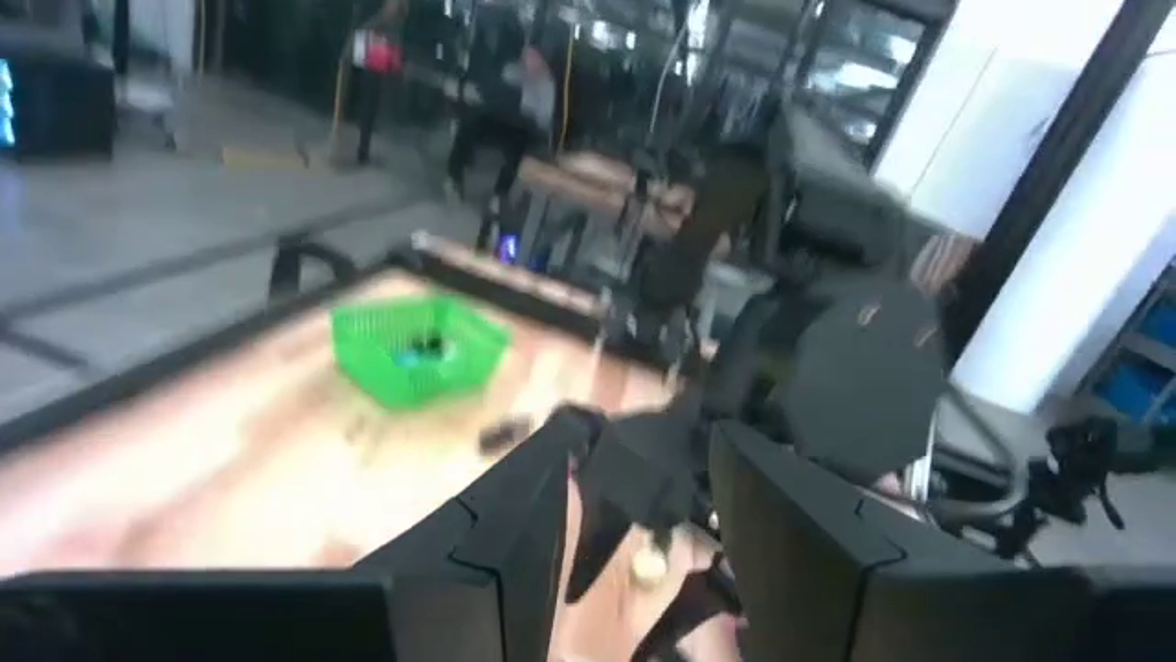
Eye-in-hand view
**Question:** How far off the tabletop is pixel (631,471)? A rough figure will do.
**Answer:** 17 cm

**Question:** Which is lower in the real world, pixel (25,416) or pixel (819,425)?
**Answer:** pixel (25,416)

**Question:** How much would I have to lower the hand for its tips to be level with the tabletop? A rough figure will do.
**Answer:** 26 cm

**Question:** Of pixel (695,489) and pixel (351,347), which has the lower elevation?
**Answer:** pixel (351,347)

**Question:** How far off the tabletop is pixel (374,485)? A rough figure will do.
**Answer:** 0 cm

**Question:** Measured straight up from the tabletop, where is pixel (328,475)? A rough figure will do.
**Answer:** 0 cm

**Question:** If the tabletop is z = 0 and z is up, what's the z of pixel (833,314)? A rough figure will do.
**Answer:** 27 cm

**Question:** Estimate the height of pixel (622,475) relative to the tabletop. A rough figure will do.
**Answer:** 16 cm

